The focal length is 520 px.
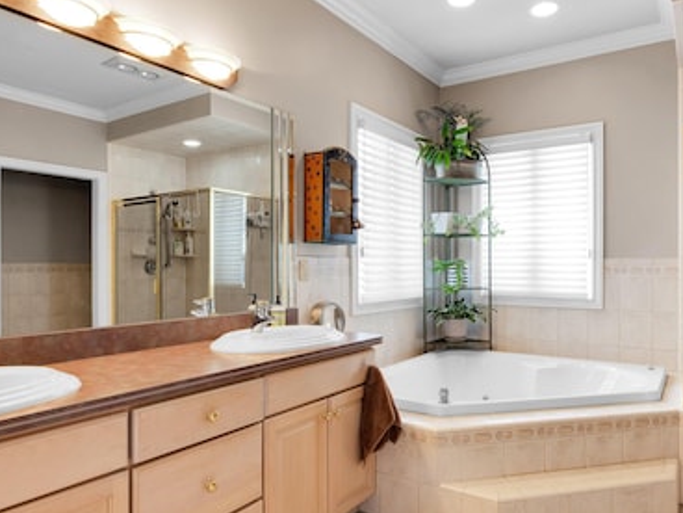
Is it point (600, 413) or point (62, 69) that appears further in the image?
point (600, 413)

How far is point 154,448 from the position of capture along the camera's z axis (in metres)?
1.42

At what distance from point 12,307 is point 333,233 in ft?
4.77

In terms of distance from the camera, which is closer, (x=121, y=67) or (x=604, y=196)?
(x=121, y=67)

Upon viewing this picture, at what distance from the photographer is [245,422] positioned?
1.67 meters

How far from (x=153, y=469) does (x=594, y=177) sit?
10.1 feet

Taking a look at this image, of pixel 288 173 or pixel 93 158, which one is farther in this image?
pixel 288 173

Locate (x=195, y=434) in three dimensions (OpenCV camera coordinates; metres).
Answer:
(-0.41, 0.51, 1.52)

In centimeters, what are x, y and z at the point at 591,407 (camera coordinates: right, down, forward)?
(121, 73, 237)

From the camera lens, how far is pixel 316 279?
9.23 feet

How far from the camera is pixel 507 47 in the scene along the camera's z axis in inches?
135

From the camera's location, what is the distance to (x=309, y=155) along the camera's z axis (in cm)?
275

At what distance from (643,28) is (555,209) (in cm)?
121

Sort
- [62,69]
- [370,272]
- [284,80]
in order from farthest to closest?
[370,272] > [284,80] > [62,69]

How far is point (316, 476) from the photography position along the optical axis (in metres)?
1.97

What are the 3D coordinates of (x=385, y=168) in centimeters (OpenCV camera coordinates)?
(30, -57, 339)

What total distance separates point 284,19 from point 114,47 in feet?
3.16

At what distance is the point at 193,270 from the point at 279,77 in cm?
108

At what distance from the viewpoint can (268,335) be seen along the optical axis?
2123 millimetres

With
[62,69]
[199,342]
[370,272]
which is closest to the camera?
[62,69]

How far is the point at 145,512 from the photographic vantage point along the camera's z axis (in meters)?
1.39

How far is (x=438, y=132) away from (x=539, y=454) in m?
2.47

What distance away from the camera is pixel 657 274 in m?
3.09
